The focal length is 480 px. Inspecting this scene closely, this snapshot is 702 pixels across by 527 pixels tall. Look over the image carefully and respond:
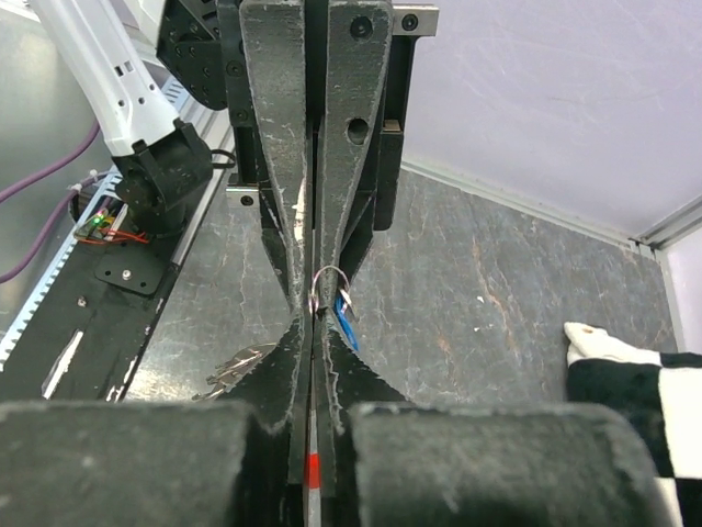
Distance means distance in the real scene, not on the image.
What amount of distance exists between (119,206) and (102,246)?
0.059 metres

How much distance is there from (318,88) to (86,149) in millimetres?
529

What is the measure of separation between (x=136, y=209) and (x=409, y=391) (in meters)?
0.362

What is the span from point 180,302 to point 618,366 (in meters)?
0.500

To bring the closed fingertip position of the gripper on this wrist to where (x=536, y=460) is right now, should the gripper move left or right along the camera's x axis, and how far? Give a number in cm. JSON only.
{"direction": "right", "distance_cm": 2.4}

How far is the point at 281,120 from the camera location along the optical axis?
0.162 meters

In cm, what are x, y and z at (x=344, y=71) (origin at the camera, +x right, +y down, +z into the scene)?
(-0.2, -6.4, 16.0)

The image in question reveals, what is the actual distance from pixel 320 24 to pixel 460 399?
1.634 ft

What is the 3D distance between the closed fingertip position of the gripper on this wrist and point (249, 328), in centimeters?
40.1

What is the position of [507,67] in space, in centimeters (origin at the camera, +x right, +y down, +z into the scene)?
(21.1, -26.7, 66.0)

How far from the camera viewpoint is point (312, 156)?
165mm

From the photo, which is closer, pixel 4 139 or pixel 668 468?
pixel 668 468

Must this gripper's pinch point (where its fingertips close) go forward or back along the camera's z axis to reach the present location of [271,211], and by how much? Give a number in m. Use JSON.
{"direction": "forward", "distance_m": 0.053}

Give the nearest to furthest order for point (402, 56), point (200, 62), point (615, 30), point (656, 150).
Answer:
point (402, 56)
point (200, 62)
point (615, 30)
point (656, 150)

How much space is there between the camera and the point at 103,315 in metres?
0.484

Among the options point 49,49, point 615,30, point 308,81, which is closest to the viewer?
point 308,81

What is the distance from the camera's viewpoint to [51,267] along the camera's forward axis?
49.1 cm

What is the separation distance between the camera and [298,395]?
82 mm

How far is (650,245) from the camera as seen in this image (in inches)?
33.47

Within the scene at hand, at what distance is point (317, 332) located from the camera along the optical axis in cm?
12.0

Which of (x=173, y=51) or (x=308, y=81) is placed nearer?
(x=308, y=81)

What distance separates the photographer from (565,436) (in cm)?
3.4

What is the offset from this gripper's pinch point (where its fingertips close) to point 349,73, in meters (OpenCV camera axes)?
(0.011, -0.081, 0.011)

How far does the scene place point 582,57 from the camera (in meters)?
0.630

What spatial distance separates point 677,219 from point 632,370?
40.7 cm

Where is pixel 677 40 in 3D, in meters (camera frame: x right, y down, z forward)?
(0.389, -0.267, 0.592)
